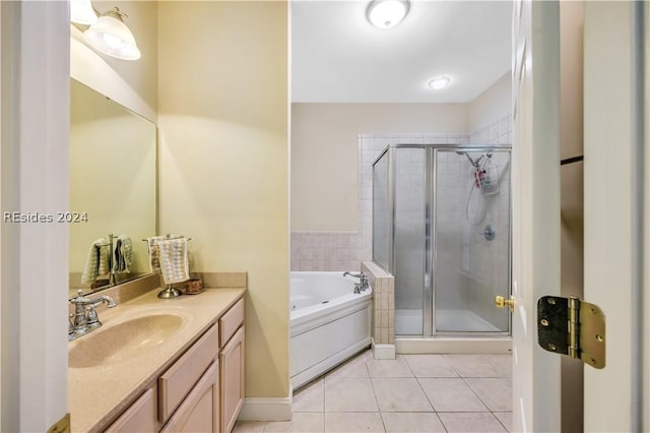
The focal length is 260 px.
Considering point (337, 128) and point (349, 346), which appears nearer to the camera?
point (349, 346)

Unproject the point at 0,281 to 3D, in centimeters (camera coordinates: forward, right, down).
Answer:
(30, -37, 7)

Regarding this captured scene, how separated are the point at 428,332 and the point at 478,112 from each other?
2633 mm

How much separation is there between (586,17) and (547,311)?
0.46 metres

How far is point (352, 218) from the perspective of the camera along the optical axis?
342cm

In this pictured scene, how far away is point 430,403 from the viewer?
1.78 m

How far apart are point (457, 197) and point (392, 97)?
1.47 meters

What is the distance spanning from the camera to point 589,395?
0.38 meters

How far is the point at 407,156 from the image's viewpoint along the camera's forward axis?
9.23ft

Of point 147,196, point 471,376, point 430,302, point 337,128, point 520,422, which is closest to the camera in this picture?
point 520,422

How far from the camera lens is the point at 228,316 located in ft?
4.38

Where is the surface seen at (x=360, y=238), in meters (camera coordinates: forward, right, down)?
(3.39, 0.46, 0.28)

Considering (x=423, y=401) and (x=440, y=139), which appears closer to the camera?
(x=423, y=401)

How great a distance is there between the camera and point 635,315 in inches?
12.8

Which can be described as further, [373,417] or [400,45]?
[400,45]

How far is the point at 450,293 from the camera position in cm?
287

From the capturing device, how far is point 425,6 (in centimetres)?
184

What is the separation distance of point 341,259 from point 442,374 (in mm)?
1623

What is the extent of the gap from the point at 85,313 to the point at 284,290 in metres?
0.93

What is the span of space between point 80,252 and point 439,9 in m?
2.61

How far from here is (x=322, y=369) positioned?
6.70ft

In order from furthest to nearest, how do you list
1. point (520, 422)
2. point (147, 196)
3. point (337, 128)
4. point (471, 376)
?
point (337, 128)
point (471, 376)
point (147, 196)
point (520, 422)

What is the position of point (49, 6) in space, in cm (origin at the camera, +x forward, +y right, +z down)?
(34, -36, -27)
